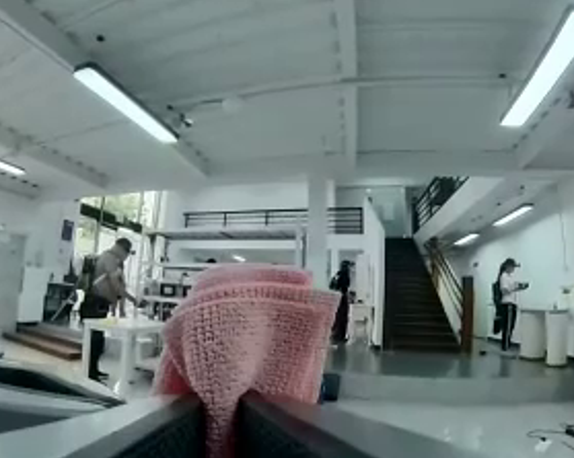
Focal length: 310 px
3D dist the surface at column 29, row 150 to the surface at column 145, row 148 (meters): 1.55
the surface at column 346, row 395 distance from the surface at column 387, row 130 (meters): 2.87
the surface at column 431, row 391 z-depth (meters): 3.10
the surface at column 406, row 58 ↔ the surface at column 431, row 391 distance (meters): 3.21
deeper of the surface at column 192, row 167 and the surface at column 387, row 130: surface at column 192, row 167
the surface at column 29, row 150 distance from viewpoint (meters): 3.05
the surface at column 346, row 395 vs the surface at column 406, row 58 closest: surface at column 406, row 58
